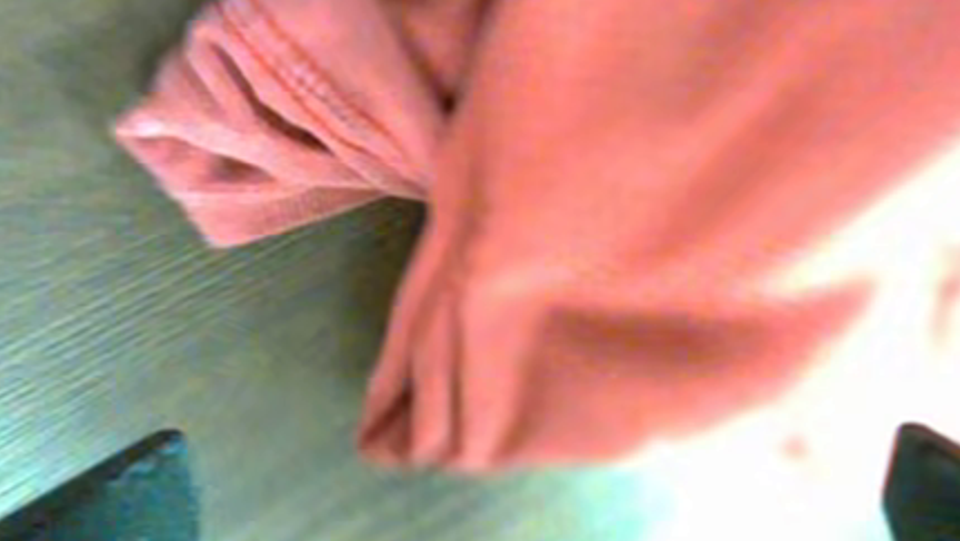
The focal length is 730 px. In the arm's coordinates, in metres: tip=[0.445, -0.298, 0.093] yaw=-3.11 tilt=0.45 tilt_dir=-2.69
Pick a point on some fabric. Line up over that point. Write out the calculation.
Fabric: at (735, 65)
Spot straight below the gripper: (384, 240)
Offset right in the image ≈ 0.074 m
Offset up in the image ≈ 0.045 m
Image right, in the arm's axes = (cos(yaw), sin(yaw)) = (cos(-3.11), sin(-3.11)) = (-1.000, -0.032)
Image up, in the arm's axes = (-sin(yaw), cos(yaw)) = (0.032, -1.000)
Move = offset right × image right + offset up × image up = 0.074 × (-1.000, -0.032) + 0.045 × (0.032, -1.000) = (-0.073, -0.047) m
Goal = tip + move = (0.445, -0.298) + (-0.073, -0.047) = (0.372, -0.345) m
Distance to move = √((-0.073)² + (-0.047)²) = 0.087 m
Lined up before the move (within 0.02 m)? 0.087 ≥ 0.02, so no
